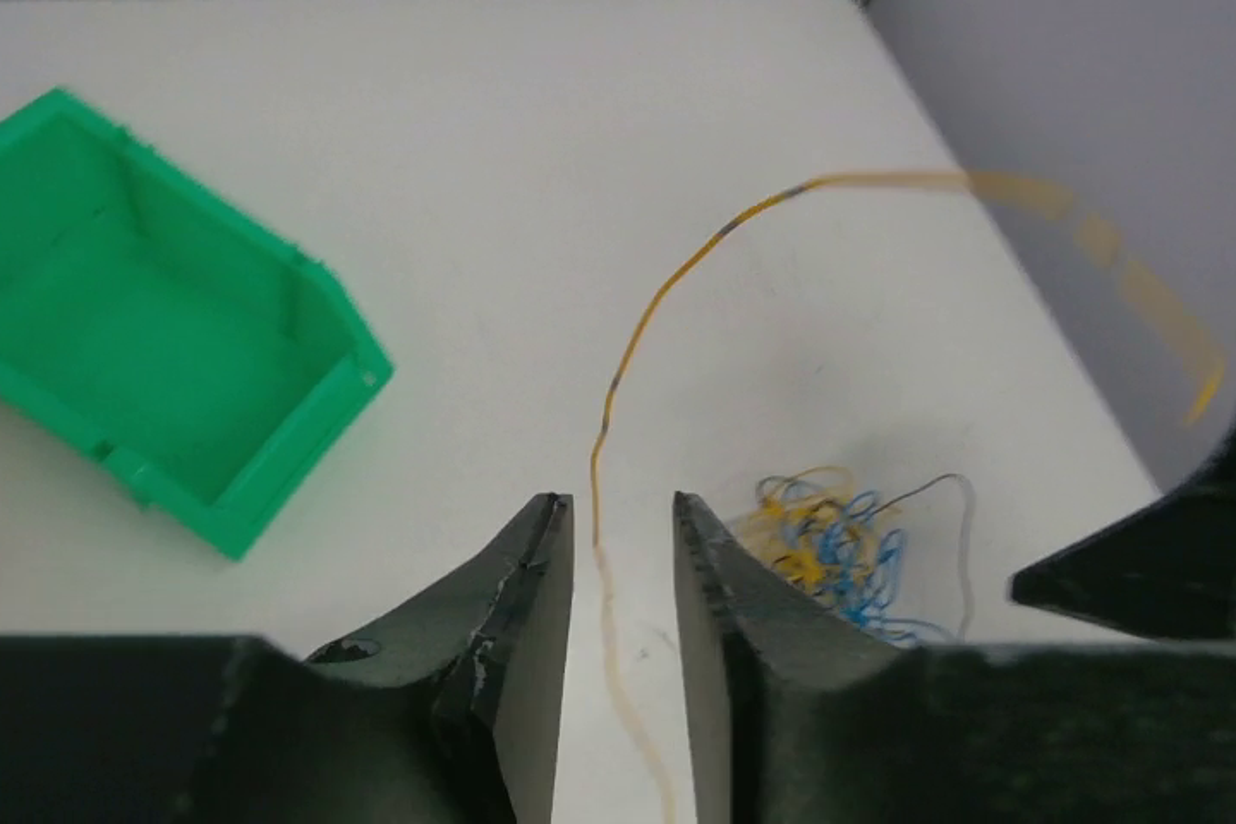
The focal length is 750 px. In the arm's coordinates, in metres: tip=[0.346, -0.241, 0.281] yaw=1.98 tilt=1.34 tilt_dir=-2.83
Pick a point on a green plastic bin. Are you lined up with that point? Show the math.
Green plastic bin: pixel (102, 299)
Spot straight below the gripper: (426, 661)
Offset right in the image ~ -0.178 m
Offset up in the image ~ 0.161 m
Image right, in the arm's axes = (cos(yaw), sin(yaw)) = (cos(1.98), sin(1.98)) = (-0.398, 0.917)
Image up, in the arm's axes = (-sin(yaw), cos(yaw)) = (-0.917, -0.398)
Move = offset right * image right + offset up * image up = -0.178 * (-0.398, 0.917) + 0.161 * (-0.917, -0.398) = (-0.077, -0.227) m
Target = tip + move = (0.346, -0.241) + (-0.077, -0.227) = (0.269, -0.468) m
Length of the move = sqrt((-0.077)**2 + (-0.227)**2) = 0.240 m
Lined up (within 0.02 m)? 0.240 >= 0.02, so no
